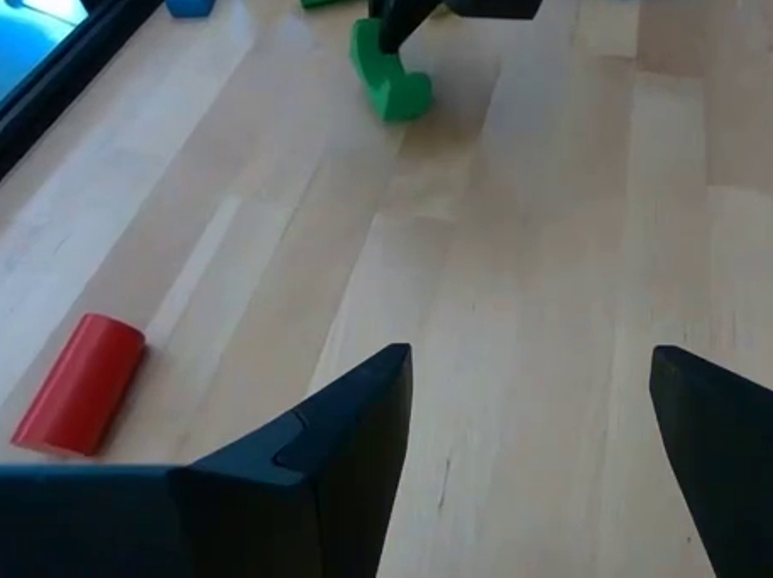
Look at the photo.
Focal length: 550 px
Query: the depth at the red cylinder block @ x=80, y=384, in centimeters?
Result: Roughly 23.5 centimeters.
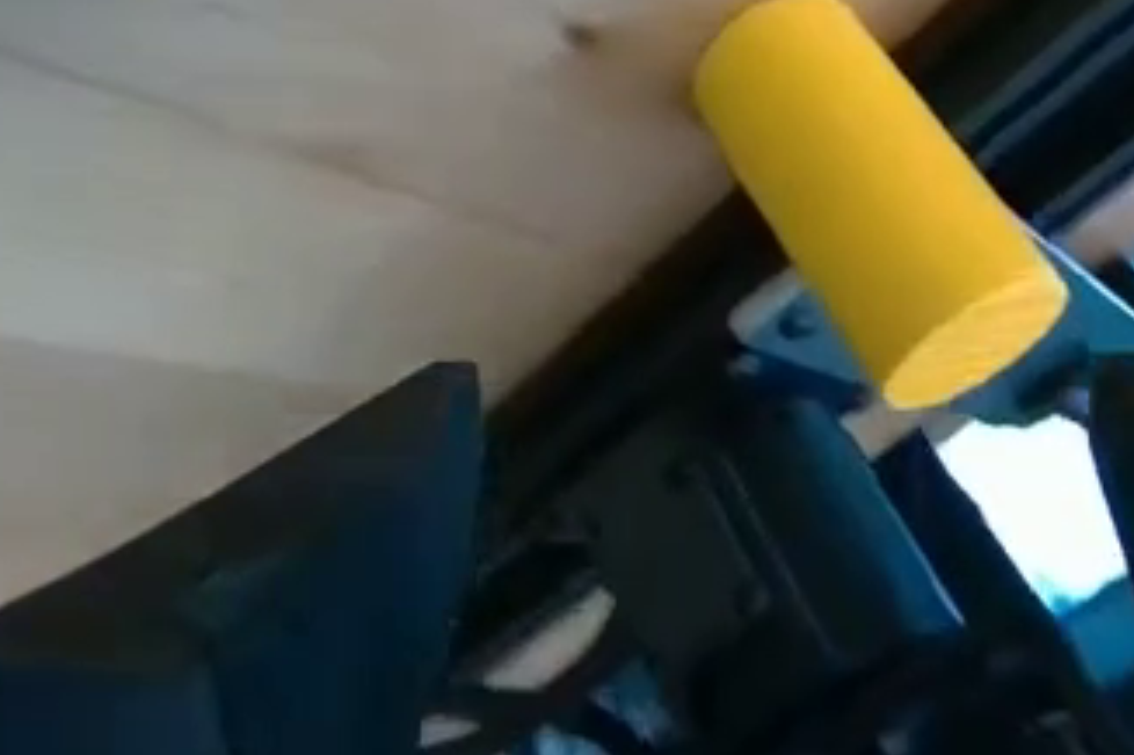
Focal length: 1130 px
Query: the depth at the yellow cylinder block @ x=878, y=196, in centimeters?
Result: Roughly 16.6 centimeters.
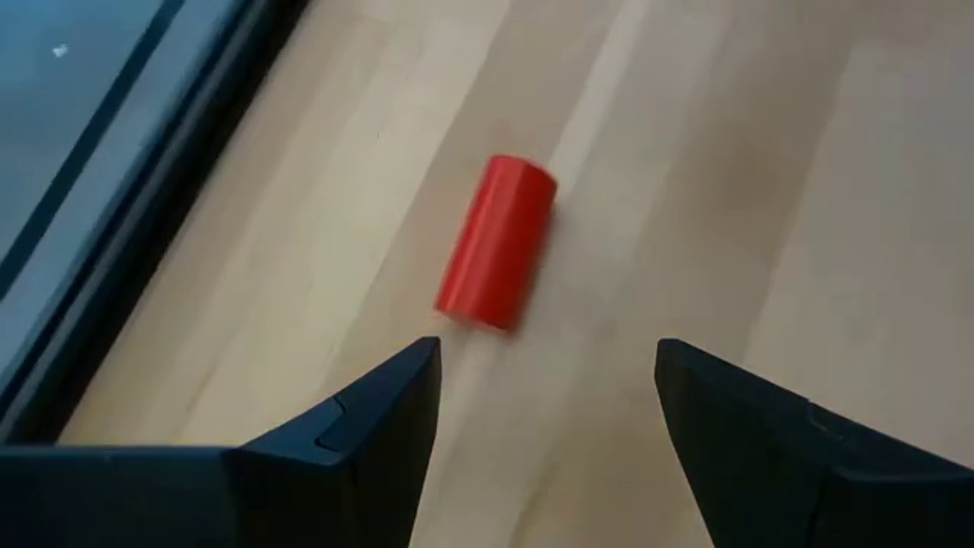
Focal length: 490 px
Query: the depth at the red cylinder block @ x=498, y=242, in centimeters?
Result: Roughly 16.7 centimeters.
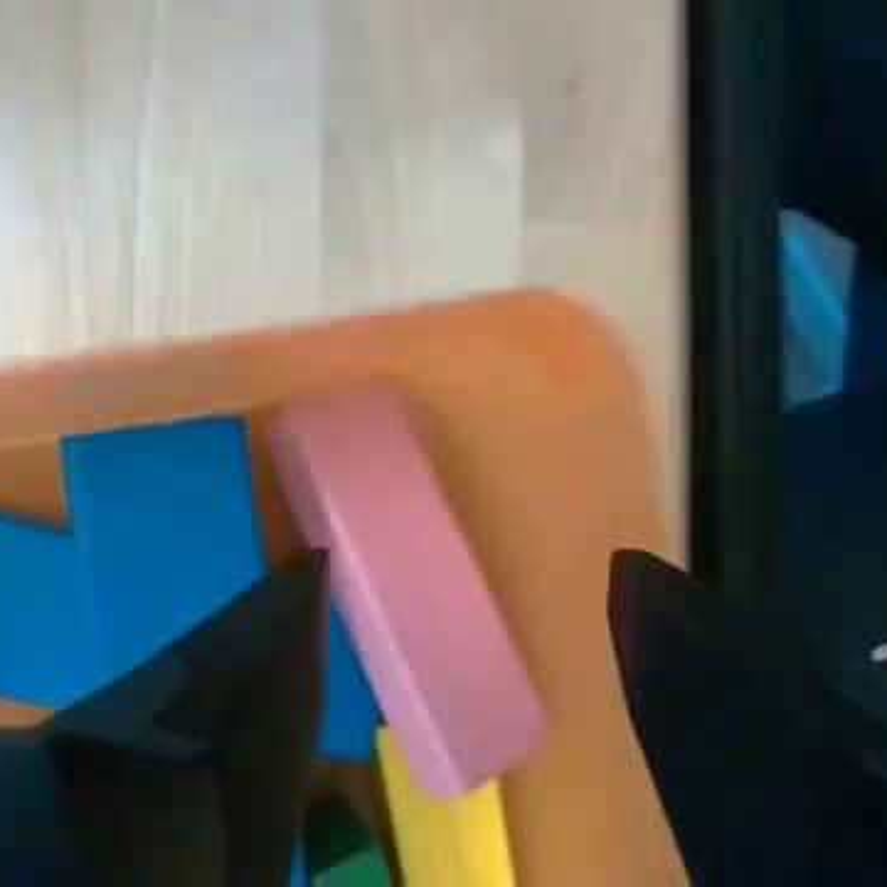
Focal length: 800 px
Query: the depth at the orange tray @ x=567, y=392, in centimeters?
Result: Roughly 17.5 centimeters.
